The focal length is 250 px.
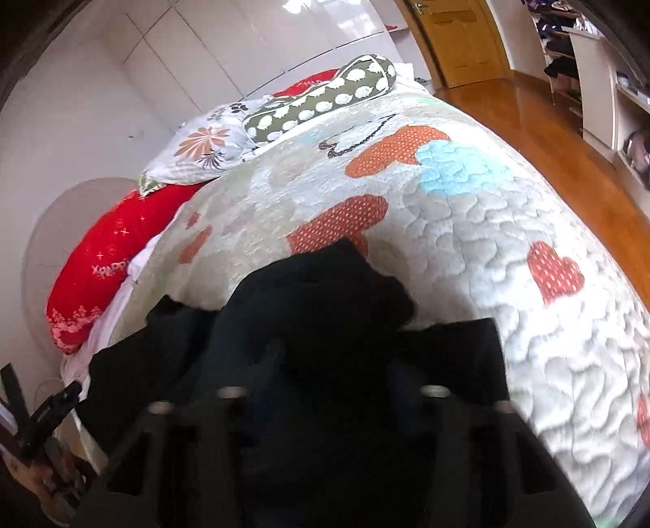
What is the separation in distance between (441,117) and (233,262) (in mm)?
325

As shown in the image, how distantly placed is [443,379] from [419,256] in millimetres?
83

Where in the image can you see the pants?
(325,284)

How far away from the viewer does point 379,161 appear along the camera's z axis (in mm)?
236

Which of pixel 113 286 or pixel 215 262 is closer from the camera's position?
pixel 215 262

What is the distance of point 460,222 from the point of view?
0.152 meters

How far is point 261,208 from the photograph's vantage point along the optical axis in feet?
1.063

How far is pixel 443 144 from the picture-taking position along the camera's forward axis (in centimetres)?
20.6

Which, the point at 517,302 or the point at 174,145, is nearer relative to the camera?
the point at 517,302

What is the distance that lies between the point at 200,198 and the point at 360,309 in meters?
0.623

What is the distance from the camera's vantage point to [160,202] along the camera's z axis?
67.0cm

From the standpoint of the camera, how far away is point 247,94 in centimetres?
163.7

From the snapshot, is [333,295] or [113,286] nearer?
[333,295]

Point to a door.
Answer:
(459, 36)

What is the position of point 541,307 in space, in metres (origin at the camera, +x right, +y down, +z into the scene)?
(0.111, 0.015, 0.096)

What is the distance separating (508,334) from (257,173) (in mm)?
483

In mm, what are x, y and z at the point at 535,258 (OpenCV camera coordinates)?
(123, -12, 112)

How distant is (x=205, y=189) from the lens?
62.4cm

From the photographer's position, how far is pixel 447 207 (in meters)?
0.164
